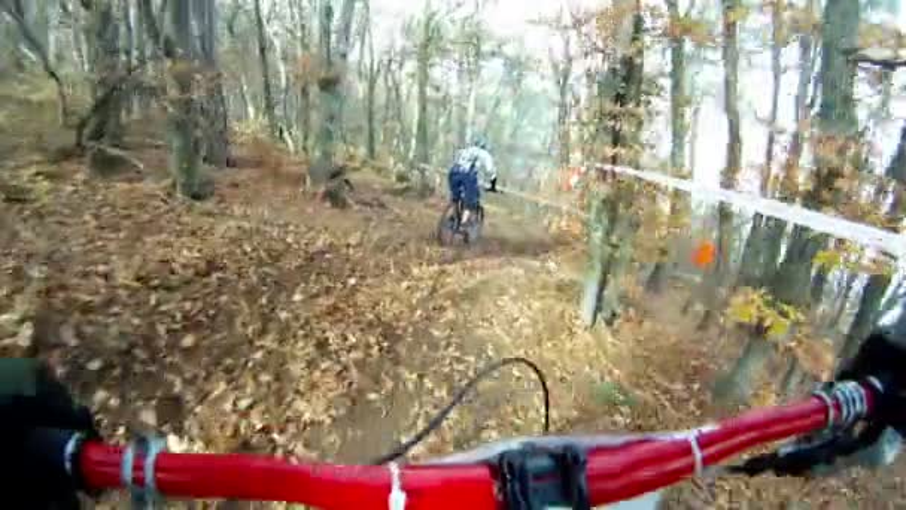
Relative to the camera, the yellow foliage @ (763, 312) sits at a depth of 4.77 metres.
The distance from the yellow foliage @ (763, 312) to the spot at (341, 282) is 2.74 metres.
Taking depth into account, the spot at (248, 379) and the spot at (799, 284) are 3.46 metres apart.
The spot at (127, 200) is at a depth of 3.46 metres.
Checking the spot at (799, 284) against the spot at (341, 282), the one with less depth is the spot at (341, 282).
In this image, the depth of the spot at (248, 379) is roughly 3.33 metres.
